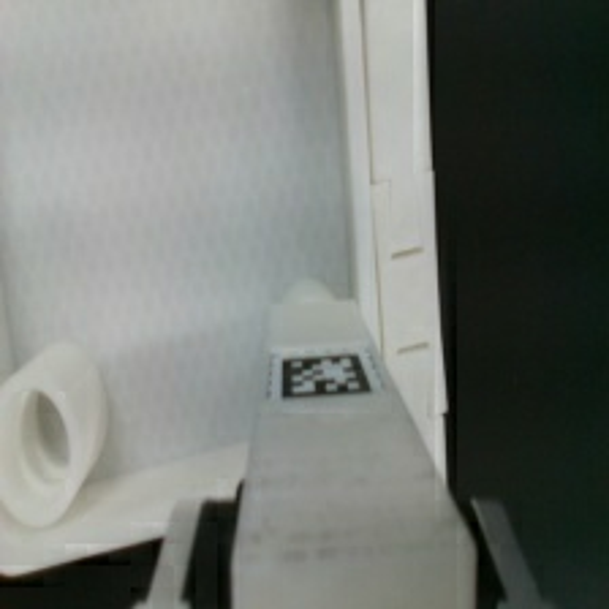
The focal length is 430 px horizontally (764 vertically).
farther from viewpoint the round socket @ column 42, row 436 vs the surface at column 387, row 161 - the round socket @ column 42, row 436
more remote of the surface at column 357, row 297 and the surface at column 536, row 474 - the surface at column 536, row 474
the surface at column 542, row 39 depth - 6.8 in
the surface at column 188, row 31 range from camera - 6.6 in
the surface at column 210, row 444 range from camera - 7.3 in
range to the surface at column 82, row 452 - 6.4 in
